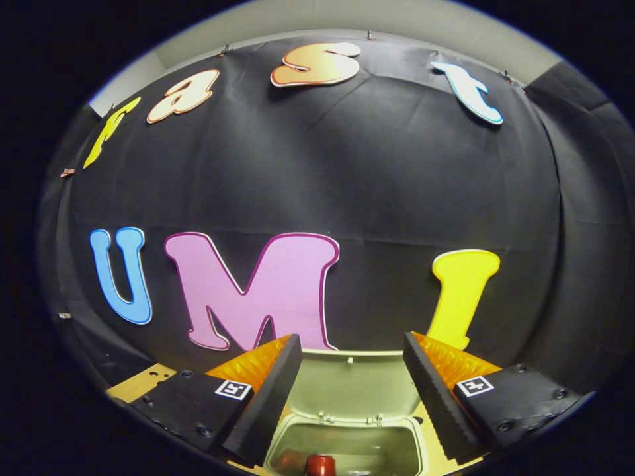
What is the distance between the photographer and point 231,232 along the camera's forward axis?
0.341 metres

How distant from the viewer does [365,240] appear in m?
0.331

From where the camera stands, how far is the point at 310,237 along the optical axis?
0.334 meters

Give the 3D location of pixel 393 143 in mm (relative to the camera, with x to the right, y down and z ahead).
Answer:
(127, -191, 321)

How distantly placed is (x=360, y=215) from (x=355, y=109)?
0.232 meters

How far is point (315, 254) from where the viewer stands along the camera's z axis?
335mm

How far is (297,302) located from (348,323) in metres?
0.101

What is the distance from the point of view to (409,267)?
328 millimetres

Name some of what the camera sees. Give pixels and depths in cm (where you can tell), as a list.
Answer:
- pop can [321,465]
- raised lid [356,383]: 17.0 cm

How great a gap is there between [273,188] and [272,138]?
4.25 inches

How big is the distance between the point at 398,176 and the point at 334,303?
0.266 m

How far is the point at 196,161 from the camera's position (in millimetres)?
334

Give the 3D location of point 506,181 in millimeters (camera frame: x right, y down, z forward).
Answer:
(394, -146, 303)

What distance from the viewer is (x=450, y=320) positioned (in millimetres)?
332

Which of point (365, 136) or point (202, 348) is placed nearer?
point (365, 136)

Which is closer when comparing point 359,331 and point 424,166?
point 424,166

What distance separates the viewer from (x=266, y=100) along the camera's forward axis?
0.331m
